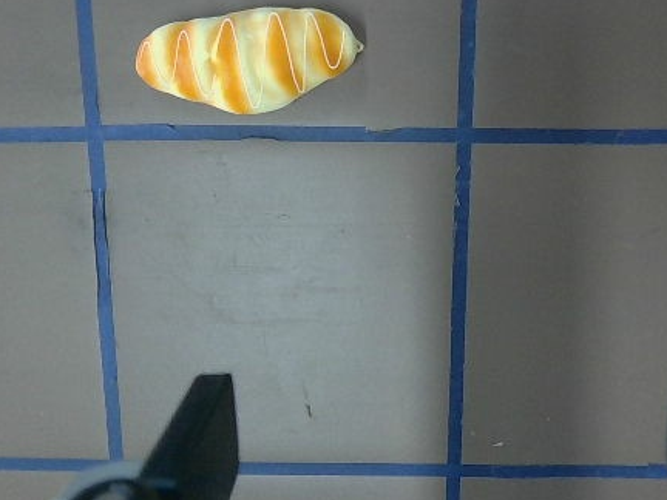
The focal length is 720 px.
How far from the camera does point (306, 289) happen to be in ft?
1.63

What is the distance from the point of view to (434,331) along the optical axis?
495mm

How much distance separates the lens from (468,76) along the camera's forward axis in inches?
17.66

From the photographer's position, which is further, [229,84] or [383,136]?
[383,136]

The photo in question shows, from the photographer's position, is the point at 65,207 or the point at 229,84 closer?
the point at 229,84

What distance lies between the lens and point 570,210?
0.46m

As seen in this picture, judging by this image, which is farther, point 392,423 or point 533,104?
point 392,423

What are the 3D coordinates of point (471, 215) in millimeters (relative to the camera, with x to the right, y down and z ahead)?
(91, -23, 471)

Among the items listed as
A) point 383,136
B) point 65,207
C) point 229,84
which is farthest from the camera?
point 65,207

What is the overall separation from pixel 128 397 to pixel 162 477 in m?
0.44

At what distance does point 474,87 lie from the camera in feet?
1.48

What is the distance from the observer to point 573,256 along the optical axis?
47.1cm

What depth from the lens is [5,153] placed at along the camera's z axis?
49.2cm

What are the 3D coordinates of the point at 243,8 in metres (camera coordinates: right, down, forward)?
(-0.056, -0.151, 0.452)

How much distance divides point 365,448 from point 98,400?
0.19 metres

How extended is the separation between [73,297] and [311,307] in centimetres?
16.2

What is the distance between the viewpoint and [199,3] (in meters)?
0.45

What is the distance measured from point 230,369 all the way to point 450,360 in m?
0.15

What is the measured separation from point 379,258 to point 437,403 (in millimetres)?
113

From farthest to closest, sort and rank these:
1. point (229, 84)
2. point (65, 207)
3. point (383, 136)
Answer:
point (65, 207) → point (383, 136) → point (229, 84)

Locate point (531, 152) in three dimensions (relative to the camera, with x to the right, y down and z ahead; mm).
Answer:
(128, -63, 456)

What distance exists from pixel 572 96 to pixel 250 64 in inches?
7.93

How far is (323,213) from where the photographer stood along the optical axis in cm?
48.1
